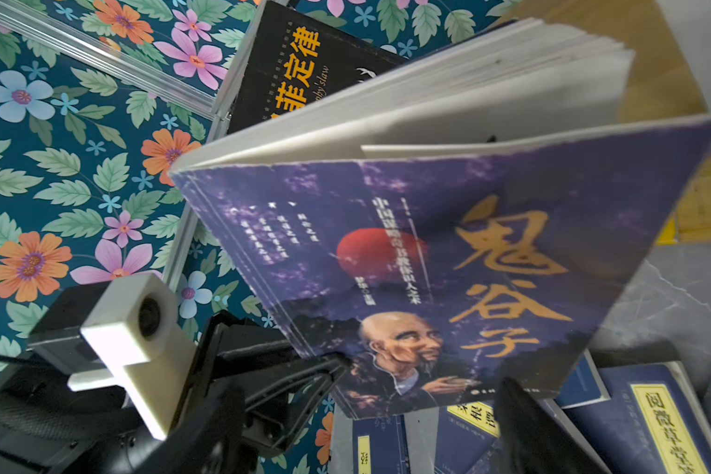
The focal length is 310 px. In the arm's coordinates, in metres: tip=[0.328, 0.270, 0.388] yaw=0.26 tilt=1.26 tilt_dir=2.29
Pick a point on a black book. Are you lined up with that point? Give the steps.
Black book: at (294, 74)
Spot straight below the gripper: (685, 418)
Offset right in the picture ≈ -0.109 m
Offset up in the picture ≈ 0.267 m
Picture right, in the arm's axes = (cos(yaw), sin(yaw)) = (cos(0.26), sin(0.26)) = (0.966, 0.257)
Picture up, in the arm's axes = (-sin(yaw), cos(yaw)) = (-0.257, 0.966)
Move = offset right * picture right + offset up * picture up = -0.109 * (0.966, 0.257) + 0.267 * (-0.257, 0.966) = (-0.174, 0.230) m
Target = tip + move = (0.328, 0.270) + (-0.174, 0.230) = (0.154, 0.500) m
Distance to move = sqrt((-0.174)^2 + 0.230^2) = 0.288 m
Lined up (within 0.02 m)? 0.288 >= 0.02, so no
